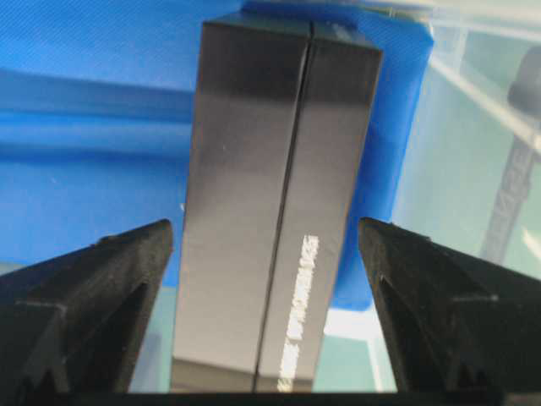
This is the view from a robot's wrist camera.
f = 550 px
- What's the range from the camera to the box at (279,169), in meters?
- ~0.17 m
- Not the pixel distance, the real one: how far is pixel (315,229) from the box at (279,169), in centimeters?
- ~2 cm
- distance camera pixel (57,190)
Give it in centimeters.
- ~27 cm
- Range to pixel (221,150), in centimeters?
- ~17 cm
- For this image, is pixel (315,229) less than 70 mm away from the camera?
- no
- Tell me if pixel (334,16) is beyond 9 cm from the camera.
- yes
